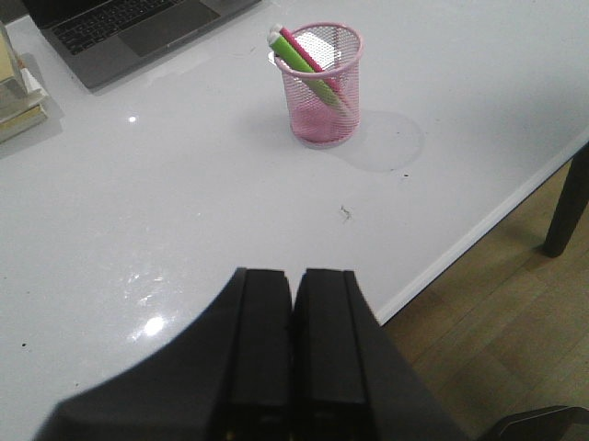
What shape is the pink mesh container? Round, like a cup
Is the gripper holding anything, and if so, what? No, the gripper doesn't appear to be holding anything.
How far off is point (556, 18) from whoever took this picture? 22.9 inches.
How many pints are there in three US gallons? There are 24 US pints in three US gallons.
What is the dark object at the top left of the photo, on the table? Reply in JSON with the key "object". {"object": "laptop"}
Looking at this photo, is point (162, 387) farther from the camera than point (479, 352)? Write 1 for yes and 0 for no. 0
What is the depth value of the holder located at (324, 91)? 17.3 inches.
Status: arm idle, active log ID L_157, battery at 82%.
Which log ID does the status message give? The log ID given is L_157.
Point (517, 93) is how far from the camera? 20.1 inches.
